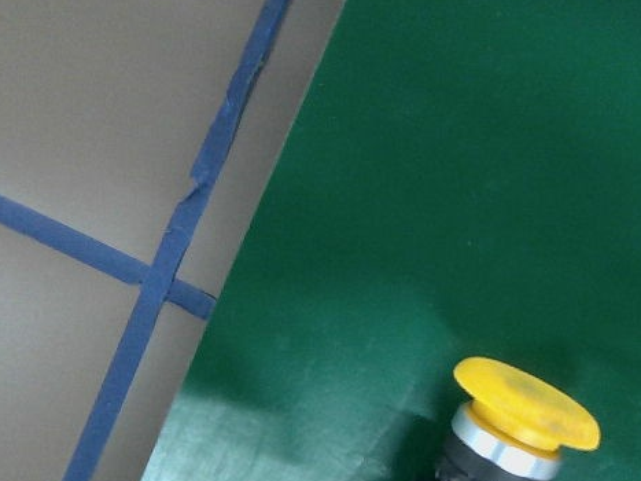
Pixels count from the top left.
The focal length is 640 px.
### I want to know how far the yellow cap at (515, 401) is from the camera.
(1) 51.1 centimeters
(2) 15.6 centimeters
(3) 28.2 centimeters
(2) 15.6 centimeters

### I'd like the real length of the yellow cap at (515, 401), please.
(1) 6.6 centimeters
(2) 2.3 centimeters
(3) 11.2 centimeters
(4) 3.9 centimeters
(4) 3.9 centimeters

